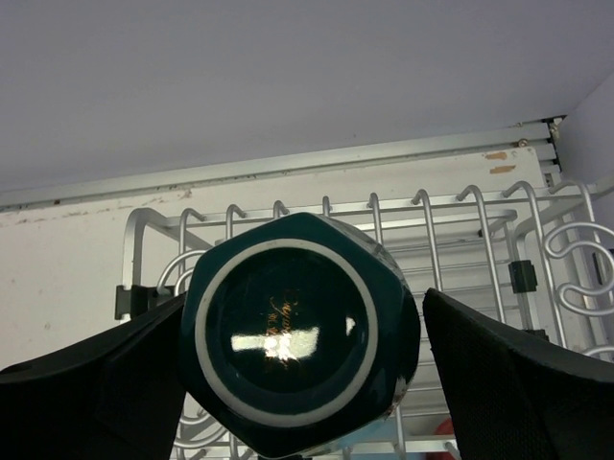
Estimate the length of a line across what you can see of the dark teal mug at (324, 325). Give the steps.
Physical size ≈ 6.5 cm
Opposite edges: (185, 387), (408, 289)
Apparent size = √((408 - 185)² + (387 - 289)²) = 244 px
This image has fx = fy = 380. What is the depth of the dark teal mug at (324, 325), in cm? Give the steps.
Depth = focal length × physical size / apparent size = 380 × 6.5 / 244 = 10.1 cm
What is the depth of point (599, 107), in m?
0.426
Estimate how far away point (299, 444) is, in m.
0.091
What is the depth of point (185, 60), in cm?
32.3
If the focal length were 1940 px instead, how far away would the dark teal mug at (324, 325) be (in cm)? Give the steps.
Depth = focal length × physical size / apparent size = 1940 × 6.5 / 244 = 51.7 cm
